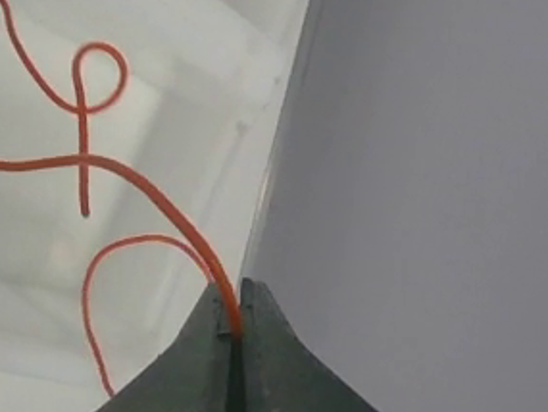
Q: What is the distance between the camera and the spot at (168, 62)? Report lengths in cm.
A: 25.1
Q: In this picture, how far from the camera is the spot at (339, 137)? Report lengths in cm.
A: 42.4
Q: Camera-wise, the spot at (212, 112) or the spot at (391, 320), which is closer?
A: spot at (212, 112)
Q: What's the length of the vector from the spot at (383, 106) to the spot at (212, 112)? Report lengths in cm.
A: 12.9
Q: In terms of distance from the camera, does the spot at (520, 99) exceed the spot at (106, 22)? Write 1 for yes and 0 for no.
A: 1
